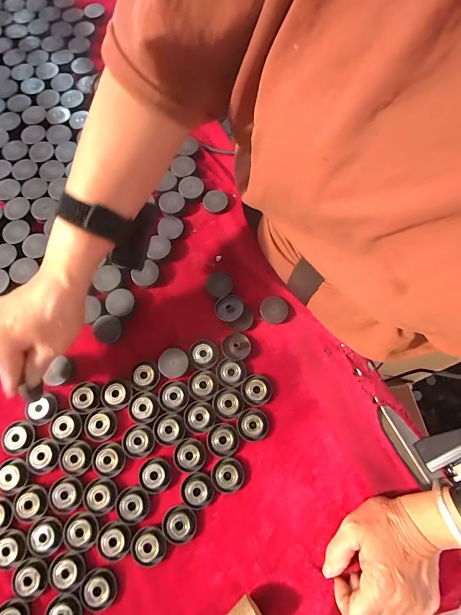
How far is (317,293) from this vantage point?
340 millimetres

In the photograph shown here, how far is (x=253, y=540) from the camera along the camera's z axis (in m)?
0.325

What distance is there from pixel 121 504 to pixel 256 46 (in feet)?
1.298

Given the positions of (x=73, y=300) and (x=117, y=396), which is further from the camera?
(x=117, y=396)

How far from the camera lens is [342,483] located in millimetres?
342

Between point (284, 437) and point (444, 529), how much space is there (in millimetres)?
153

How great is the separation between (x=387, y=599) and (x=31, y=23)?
860 mm

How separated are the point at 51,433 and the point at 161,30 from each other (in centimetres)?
36.4

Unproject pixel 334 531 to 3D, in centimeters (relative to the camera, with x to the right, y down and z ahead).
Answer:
(10.3, 22.2, 32.7)

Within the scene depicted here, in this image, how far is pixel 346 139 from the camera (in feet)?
0.587

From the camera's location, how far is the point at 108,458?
0.340m

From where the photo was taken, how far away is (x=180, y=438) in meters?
0.349

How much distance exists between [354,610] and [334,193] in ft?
1.112

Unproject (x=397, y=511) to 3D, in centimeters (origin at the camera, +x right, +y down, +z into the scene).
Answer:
(15.7, 19.2, 31.2)

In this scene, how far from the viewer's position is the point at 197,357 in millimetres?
374

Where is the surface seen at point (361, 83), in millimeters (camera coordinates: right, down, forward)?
(64, -110, 162)

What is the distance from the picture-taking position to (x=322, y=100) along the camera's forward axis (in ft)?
0.589

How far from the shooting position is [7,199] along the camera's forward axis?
42.5cm

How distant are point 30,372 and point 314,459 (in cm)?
29.2

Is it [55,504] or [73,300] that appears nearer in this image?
[73,300]

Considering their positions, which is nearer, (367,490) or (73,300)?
(73,300)
